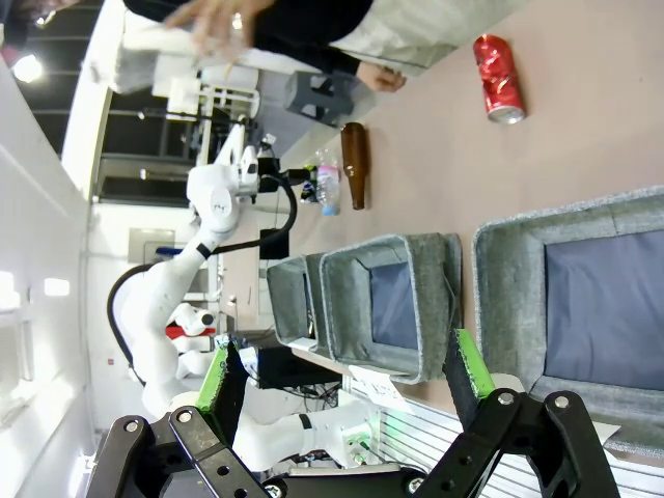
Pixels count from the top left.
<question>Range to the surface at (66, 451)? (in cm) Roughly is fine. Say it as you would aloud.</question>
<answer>three hundred four centimetres</answer>
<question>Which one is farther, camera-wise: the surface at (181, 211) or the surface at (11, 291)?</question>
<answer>the surface at (181, 211)</answer>
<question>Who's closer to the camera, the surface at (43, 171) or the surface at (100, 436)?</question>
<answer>the surface at (43, 171)</answer>
